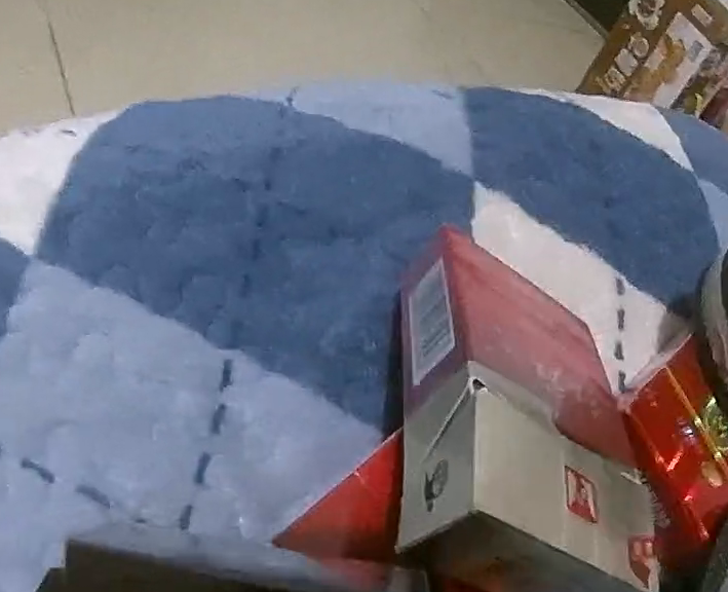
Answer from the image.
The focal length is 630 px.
### Find the distance between point (605, 450) and the camera.
13.1 cm

### Please verify whether the lens is less than 40 cm from point (415, 88).
Yep

### Camera-to-point (261, 576) range?
7.9 cm

### Depth to point (27, 537), please.
11.5 cm

### Looking at this photo, what's the depth of point (251, 387)?
15.1 cm

### I wonder if point (248, 54) is further away from the camera than point (610, 588).
Yep

